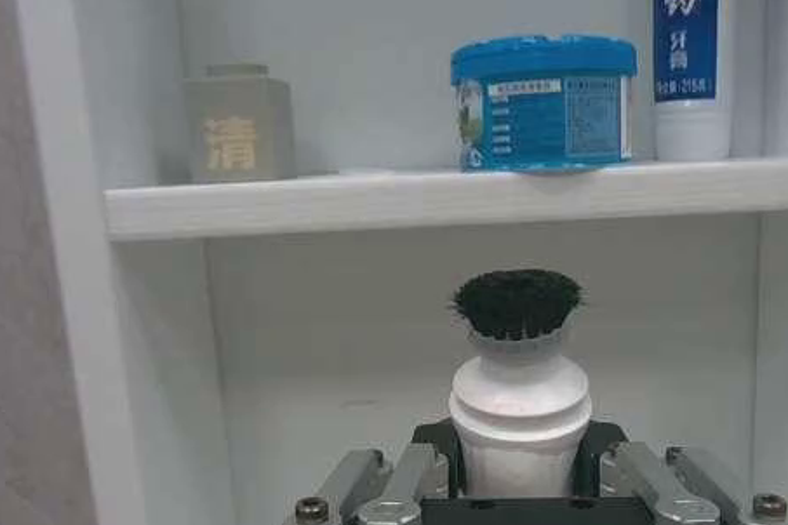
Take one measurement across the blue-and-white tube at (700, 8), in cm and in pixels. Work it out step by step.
Actual size ≈ 3.2 cm
Opposite edges: (654, 8), (734, 8)
Apparent size = 734 - 654 = 80 px
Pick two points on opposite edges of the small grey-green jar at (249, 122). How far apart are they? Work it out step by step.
Actual size ≈ 3.8 cm
Opposite edges: (190, 125), (292, 120)
Apparent size = √((292 - 190)² + (125 - 120)²) = 102 px
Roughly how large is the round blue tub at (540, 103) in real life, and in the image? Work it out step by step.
Actual size ≈ 5.9 cm
Opposite edges: (456, 103), (625, 103)
Apparent size = 625 - 456 = 169 px
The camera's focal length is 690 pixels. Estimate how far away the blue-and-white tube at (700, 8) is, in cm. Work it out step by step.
Distance = focal length × actual size / apparent size = 690 × 3.2 / 80 = 27.6 cm
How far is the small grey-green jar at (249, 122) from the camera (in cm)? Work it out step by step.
Distance = focal length × actual size / apparent size = 690 × 3.8 / 102 = 25.7 cm
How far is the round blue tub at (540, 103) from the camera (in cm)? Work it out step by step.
Distance = focal length × actual size / apparent size = 690 × 5.9 / 169 = 24.1 cm
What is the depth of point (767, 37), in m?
0.299
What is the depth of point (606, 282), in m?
0.330
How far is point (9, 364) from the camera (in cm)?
32.9
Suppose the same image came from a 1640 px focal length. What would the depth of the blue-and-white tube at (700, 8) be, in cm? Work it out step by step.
Distance = focal length × actual size / apparent size = 1640 × 3.2 / 80 = 65.6 cm
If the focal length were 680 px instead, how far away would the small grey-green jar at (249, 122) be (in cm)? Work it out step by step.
Distance = focal length × actual size / apparent size = 680 × 3.8 / 102 = 25.3 cm
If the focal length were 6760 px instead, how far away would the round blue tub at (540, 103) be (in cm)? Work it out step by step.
Distance = focal length × actual size / apparent size = 6760 × 5.9 / 169 = 236.0 cm
